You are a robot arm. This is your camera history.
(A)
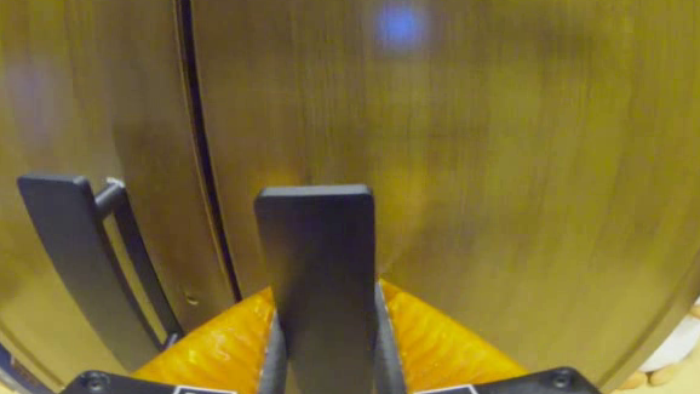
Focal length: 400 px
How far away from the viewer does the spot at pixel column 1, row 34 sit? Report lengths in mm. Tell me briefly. I'd estimate 99 mm.
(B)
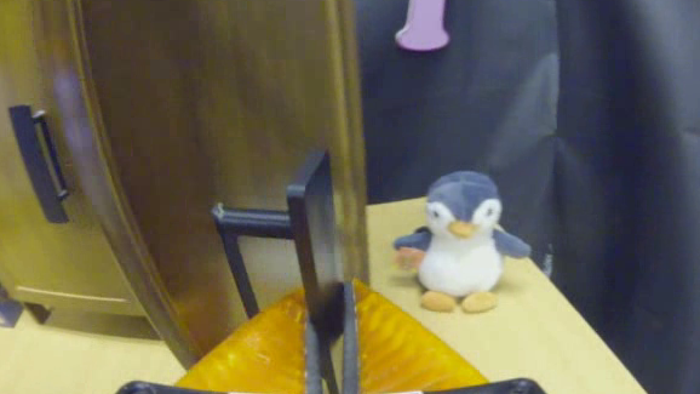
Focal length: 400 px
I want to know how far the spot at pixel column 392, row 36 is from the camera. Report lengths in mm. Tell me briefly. Its depth is about 897 mm.
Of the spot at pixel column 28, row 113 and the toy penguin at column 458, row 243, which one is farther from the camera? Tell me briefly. The toy penguin at column 458, row 243, I'd say.
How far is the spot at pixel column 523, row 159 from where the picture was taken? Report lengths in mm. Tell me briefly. Close to 1062 mm.
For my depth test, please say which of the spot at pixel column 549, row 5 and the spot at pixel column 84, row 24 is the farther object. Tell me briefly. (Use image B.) Looks like the spot at pixel column 549, row 5.
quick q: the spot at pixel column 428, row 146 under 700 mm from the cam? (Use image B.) no
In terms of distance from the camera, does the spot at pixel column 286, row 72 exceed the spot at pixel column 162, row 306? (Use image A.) no
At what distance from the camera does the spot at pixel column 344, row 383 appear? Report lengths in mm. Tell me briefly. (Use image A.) Estimated at 144 mm.
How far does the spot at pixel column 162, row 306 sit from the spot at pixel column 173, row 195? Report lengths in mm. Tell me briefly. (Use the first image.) The distance is about 66 mm.
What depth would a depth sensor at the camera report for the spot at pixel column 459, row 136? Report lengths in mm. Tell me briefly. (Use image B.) The depth is 1056 mm.
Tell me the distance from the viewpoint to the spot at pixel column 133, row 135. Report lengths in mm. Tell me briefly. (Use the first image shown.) The camera is 126 mm from the spot at pixel column 133, row 135.
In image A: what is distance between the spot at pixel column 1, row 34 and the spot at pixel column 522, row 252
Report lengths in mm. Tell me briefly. Best guess: 248 mm.
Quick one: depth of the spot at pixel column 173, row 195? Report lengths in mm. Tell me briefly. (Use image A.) It's about 140 mm away.
